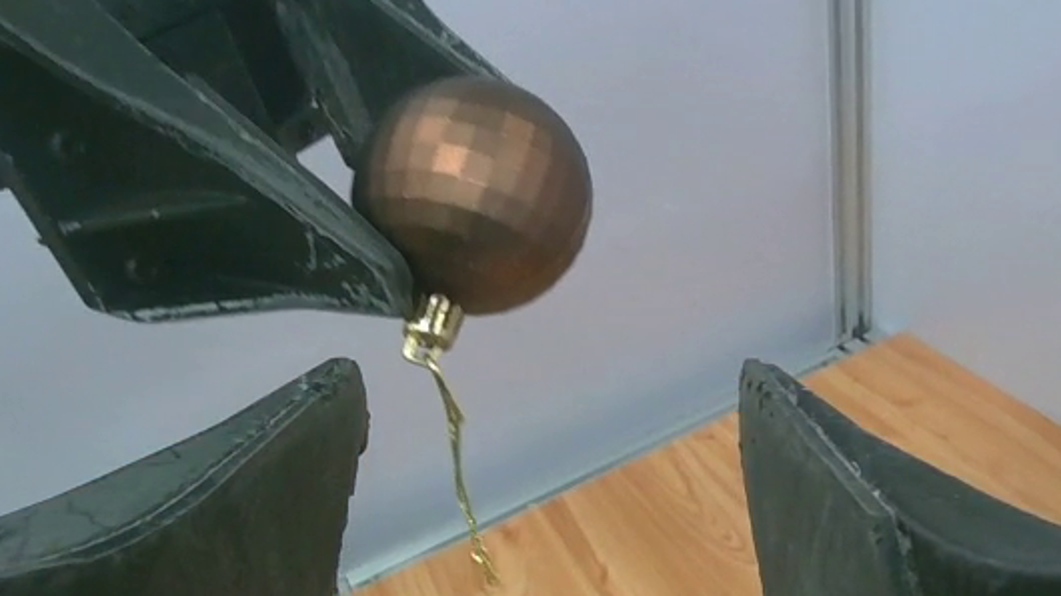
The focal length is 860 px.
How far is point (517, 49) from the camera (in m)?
0.73
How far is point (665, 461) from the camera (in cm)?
86.5
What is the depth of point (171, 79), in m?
0.16
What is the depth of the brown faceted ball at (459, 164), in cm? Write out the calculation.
Actual size ~ 4.4 cm
Edge pixels: (405, 98), (555, 281)
Apparent size = sqrt((555 - 405)**2 + (281 - 98)**2) = 237 px
Depth = focal length * actual size / apparent size = 860 * 4.4 / 237 = 16.0 cm
